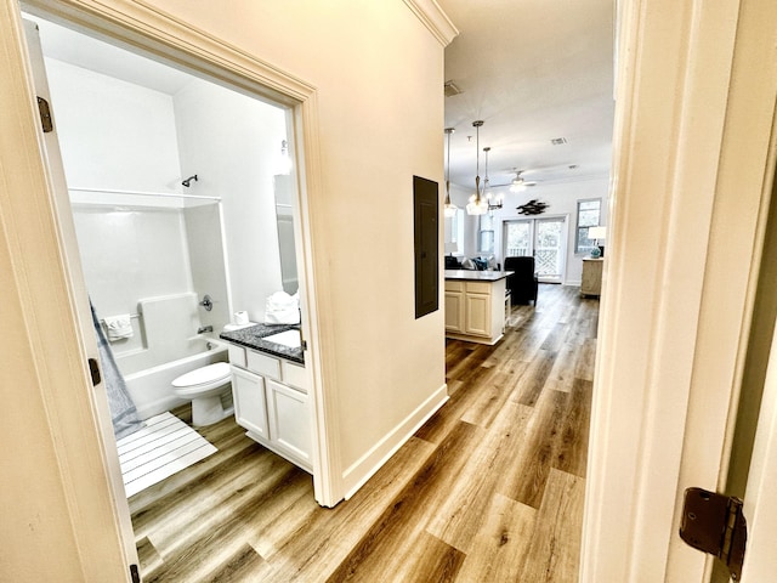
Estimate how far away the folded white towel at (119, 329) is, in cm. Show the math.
Endpoints: (105, 331), (133, 325)
Actual span ~ 26.2 cm
Span in pixels = sqrt((133 - 105)**2 + (331 - 325)**2) = 29 px
Focal length ~ 320 px
Depth = focal length * actual span / span in pixels = 320 * 26.2 / 29 = 289.1 cm
